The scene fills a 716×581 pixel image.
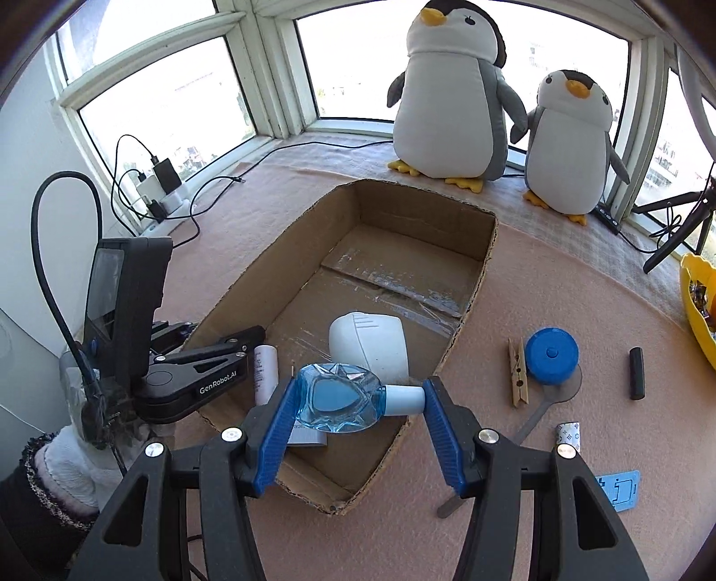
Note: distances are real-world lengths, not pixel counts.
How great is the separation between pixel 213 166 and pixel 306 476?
624 millimetres

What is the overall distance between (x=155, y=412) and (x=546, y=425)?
0.880 feet

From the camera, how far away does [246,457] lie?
2.72 inches

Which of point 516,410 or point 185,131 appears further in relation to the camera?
point 185,131

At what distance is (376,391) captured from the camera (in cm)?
11.2

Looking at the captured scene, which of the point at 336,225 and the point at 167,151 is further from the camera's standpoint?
the point at 167,151

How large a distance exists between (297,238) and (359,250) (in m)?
0.07

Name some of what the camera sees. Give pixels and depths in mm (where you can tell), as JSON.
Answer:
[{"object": "wooden clothespin", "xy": [518, 378], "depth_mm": 187}, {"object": "black cylinder", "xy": [637, 373]}, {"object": "blue round lid", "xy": [551, 355], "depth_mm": 182}, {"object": "yellow fruit bowl", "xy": [692, 311]}, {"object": "white tube", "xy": [265, 371], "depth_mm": 205}, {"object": "clear blue bottle", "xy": [336, 402]}]

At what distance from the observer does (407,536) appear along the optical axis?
14.5 centimetres

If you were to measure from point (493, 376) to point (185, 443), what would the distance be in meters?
0.28

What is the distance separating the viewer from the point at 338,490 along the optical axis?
0.16 meters

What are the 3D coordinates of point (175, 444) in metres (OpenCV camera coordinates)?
(-0.177, 0.128, 0.200)

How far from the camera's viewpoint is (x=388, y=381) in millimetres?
159

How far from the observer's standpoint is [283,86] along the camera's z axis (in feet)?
1.49

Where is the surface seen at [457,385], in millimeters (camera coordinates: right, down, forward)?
(77, 58, 204)

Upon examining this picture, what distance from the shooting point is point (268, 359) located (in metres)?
0.21

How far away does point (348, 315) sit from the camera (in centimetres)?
19.2

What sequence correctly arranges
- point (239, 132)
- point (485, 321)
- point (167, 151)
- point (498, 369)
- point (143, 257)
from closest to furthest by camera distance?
1. point (143, 257)
2. point (498, 369)
3. point (485, 321)
4. point (167, 151)
5. point (239, 132)
